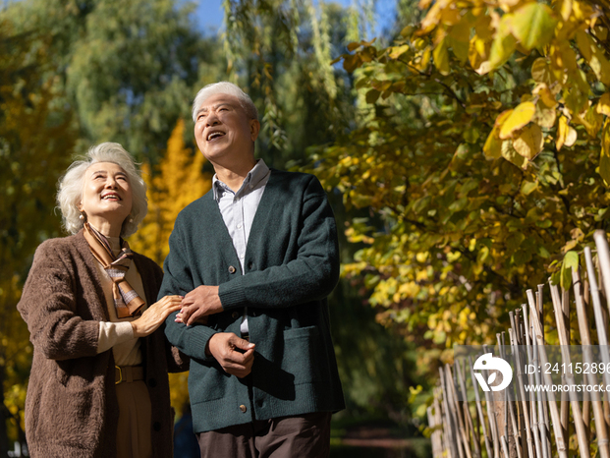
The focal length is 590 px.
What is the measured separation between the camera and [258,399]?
5.17 ft

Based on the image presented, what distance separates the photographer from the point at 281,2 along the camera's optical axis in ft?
11.4

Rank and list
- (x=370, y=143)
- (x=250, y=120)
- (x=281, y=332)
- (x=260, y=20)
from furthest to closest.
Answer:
1. (x=260, y=20)
2. (x=370, y=143)
3. (x=250, y=120)
4. (x=281, y=332)

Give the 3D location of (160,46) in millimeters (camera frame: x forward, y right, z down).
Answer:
(10948, -2706, -3414)

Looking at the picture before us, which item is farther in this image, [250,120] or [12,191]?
[12,191]

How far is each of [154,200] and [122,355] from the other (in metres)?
7.02

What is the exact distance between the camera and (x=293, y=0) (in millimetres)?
3449

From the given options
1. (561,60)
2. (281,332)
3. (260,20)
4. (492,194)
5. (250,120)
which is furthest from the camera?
(260,20)

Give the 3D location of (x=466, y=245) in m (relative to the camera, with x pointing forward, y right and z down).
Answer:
(2.63, 0.72, 0.07)

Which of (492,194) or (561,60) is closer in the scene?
(561,60)

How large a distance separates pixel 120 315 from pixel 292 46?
76.2 inches

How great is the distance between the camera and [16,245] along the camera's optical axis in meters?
6.71

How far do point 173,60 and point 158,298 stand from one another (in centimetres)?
1008

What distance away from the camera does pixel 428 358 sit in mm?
6468

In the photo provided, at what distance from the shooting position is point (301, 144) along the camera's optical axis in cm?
896

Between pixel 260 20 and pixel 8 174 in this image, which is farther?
pixel 8 174

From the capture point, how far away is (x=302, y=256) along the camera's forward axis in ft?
5.47

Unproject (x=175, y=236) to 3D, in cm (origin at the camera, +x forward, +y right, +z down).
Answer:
(189, -42, 2)

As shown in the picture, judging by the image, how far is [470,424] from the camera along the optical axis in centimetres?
233

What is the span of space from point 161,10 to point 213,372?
1060 centimetres

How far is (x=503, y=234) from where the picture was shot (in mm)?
2241

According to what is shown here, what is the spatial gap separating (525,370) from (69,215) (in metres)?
1.67

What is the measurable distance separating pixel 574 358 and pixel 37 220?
659 cm
